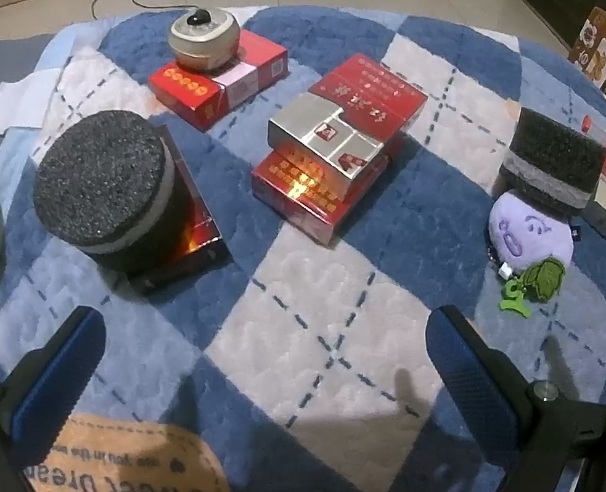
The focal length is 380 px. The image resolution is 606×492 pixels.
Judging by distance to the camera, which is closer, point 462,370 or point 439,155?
point 462,370

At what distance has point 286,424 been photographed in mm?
173

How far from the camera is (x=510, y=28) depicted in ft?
4.379

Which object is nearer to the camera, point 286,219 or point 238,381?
point 238,381

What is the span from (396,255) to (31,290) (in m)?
0.218

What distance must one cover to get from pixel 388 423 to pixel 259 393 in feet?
0.222

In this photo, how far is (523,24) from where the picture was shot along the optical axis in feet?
4.540

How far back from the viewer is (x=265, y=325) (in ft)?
0.633

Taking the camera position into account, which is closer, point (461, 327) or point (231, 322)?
point (461, 327)

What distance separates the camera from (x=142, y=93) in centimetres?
24.3

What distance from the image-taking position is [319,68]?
0.267 metres

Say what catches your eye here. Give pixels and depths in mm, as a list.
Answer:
- round tin [203, 38]: 206 mm
- white cloth [18, 99]: 233 mm
- dark box [191, 235]: 181 mm
- red box [217, 84]: 223 mm
- black foam cylinder [105, 189]: 138 mm

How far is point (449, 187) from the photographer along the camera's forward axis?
23.6 cm

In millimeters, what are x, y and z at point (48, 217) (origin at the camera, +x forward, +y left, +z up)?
(134, 108, 9)

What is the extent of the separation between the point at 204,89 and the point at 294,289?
136 millimetres

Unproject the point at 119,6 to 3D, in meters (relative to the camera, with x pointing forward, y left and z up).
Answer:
(1.088, 0.678, 0.890)

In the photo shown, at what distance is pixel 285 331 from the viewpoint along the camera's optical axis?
0.632ft

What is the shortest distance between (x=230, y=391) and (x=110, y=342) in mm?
69
